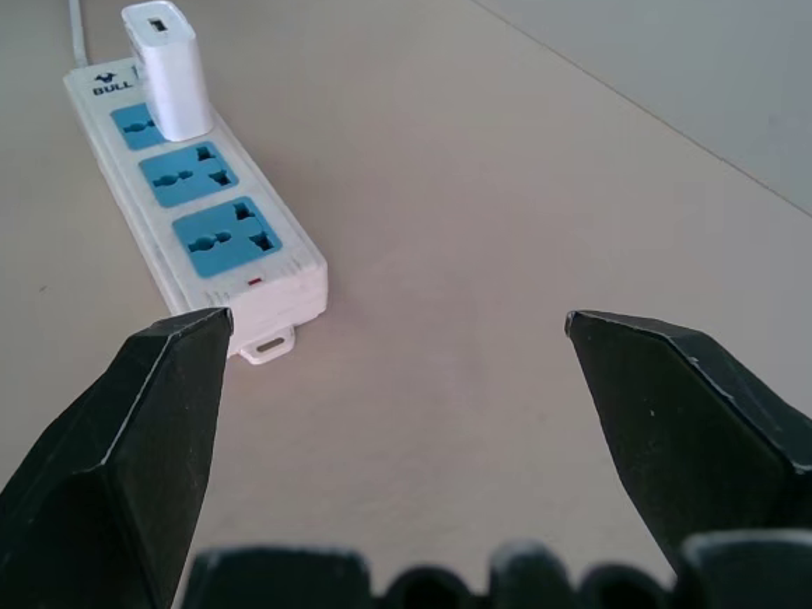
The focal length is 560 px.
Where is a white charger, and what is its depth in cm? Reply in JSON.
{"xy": [160, 31], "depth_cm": 21.9}
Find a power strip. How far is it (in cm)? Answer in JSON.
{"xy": [219, 238], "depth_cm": 21.2}
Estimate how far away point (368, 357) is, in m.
0.221
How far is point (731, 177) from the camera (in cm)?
31.3
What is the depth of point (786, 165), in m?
0.293
